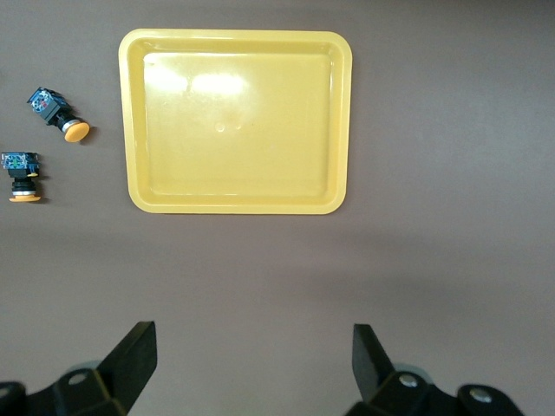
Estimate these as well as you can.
Is the point at (87,362) nearer to the camera than the point at (340,27), or the other way round? point at (340,27)
The point at (493,168) is how far from the point at (324,303)? Measure in inches. 13.9
How far is the point at (415,392) located from the point at (87,362)? Measure in inches. 26.0
In the actual world, the point at (340,27) is how far from the point at (120,14)? Measure in inches. 12.7
Compute the depth of the point at (324,303) in camera coordinates. Measure in inches. 22.6
